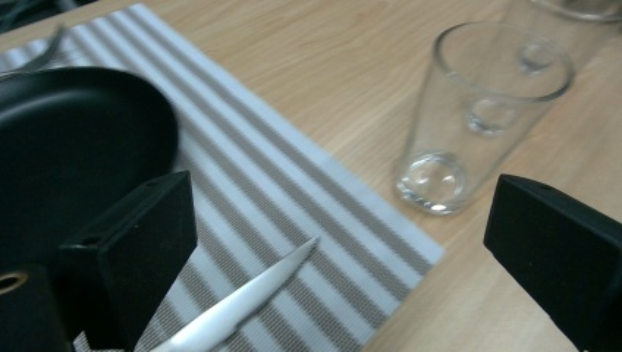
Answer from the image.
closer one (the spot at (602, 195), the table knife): table knife
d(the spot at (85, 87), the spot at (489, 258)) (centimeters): 35.0
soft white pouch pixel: Not in the image.
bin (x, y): Not in view.
